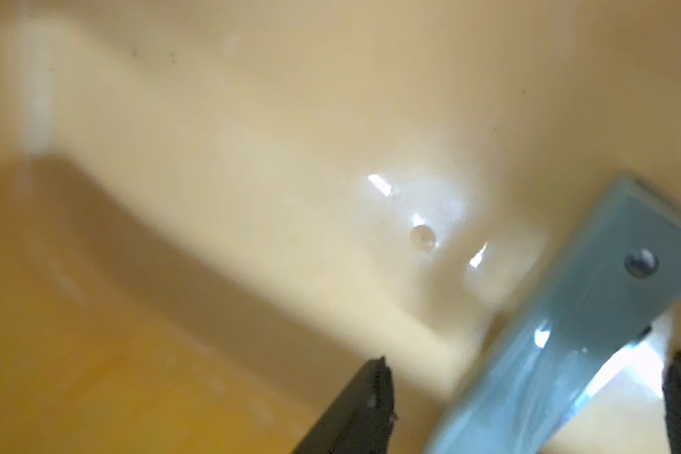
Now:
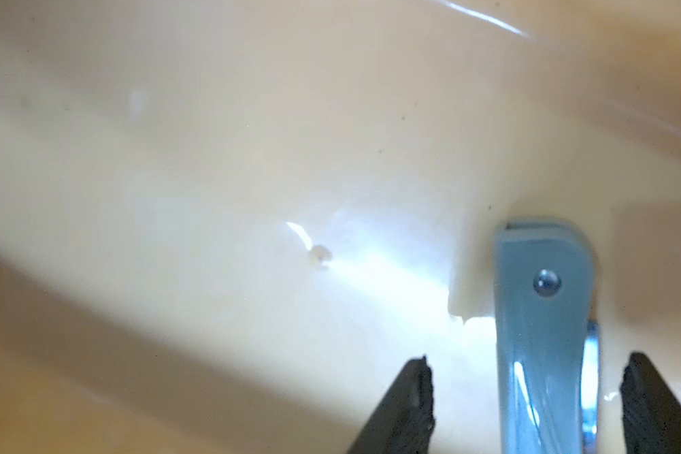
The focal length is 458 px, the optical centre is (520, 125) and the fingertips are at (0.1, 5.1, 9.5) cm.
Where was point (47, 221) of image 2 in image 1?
[156, 169]
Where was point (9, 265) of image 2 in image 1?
[124, 209]
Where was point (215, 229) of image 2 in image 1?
[313, 194]
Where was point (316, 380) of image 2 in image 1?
[414, 359]
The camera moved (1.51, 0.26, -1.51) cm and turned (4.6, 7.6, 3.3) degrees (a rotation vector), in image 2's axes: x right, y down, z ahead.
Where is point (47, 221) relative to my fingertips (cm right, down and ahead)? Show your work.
Same point in image 1: (156, 169)
Lens distortion: small, but non-square pixels can throw off triangulation
Estimated depth ≈ 11.9 cm
Right of the camera = (x − centre x) × depth ÷ focal length = (47 − 520) × 11.9 ÷ 458 = -12.3 cm
Down from the camera = (y − centre y) × depth ÷ focal length = (221 − 125) × 11.9 ÷ 458 = 2.5 cm
Offset = (right, down, depth) − fingertips = (-12.3, 2.5, 11.9) − (0.1, 5.1, 9.5) = (-12.4, -2.6, 2.4) cm
Between the fingers? no
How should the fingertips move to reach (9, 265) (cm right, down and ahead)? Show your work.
Same point in image 1: (124, 209)
Lens distortion: small, but non-square pixels can throw off triangulation
Estimated depth ≈ 12.3 cm
Right of the camera ≈ -13.8 cm
Down from the camera ≈ 3.5 cm
Offset = (right, down, depth) − fingertips = (-13.8, 3.5, 12.3) − (0.1, 5.1, 9.5) = (-13.9, -1.6, 2.8) cm
Between the fingers? no
